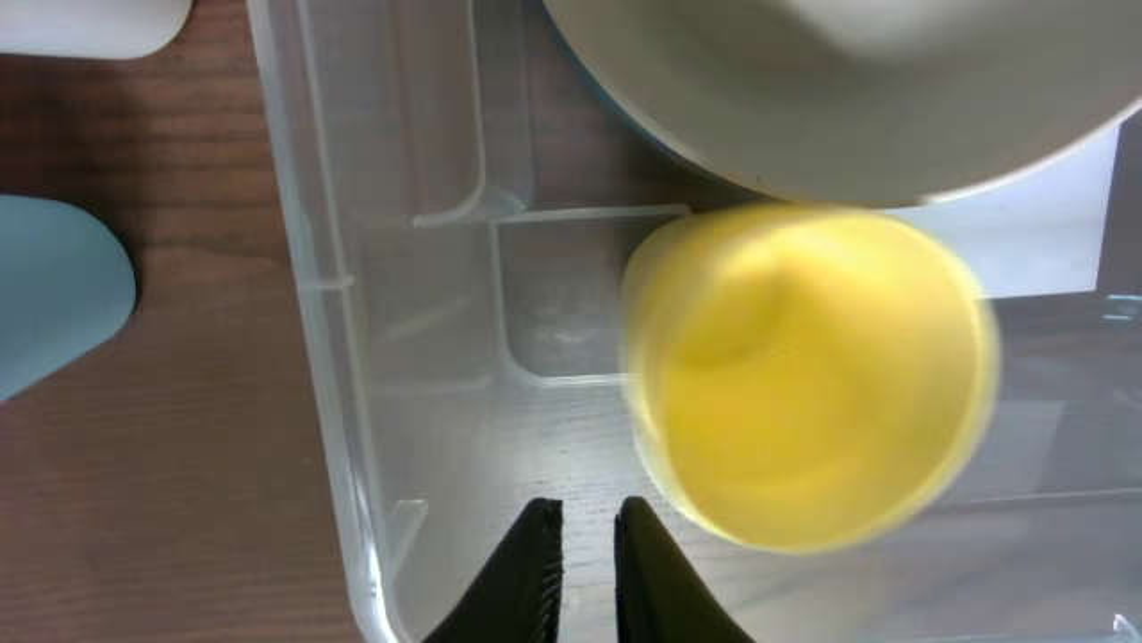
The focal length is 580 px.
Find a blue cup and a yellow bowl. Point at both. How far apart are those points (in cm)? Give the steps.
Blue cup: pixel (65, 267), depth ~ 18.8 cm
Yellow bowl: pixel (843, 393), depth ~ 16.4 cm
Gap across the image ~ 24.6 cm
Depth gap = 18.8 - 16.4 = 2.4 cm
Distance = sqrt(gap across the image**2 + depth gap**2) = sqrt(24.6**2 + 2.4**2) = 24.7 cm
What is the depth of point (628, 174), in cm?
21.9
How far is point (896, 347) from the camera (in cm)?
15.3
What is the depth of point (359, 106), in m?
0.212
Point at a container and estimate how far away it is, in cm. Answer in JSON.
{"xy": [477, 195], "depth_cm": 22.1}
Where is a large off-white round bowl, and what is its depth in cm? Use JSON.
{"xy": [846, 100], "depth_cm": 17.0}
